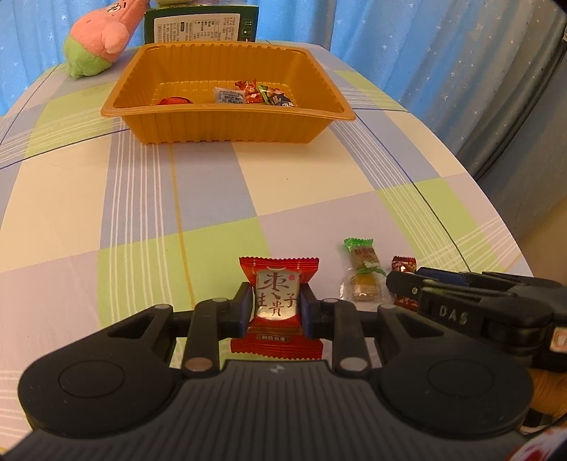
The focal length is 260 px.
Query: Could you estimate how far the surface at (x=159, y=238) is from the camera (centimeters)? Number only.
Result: 21.1
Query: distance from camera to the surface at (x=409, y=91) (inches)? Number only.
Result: 34.0
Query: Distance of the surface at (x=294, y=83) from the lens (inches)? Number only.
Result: 15.2
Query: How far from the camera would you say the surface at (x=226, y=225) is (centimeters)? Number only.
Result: 23.1
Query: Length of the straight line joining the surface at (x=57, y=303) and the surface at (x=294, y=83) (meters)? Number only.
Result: 0.426
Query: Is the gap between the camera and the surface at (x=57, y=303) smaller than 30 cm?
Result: yep
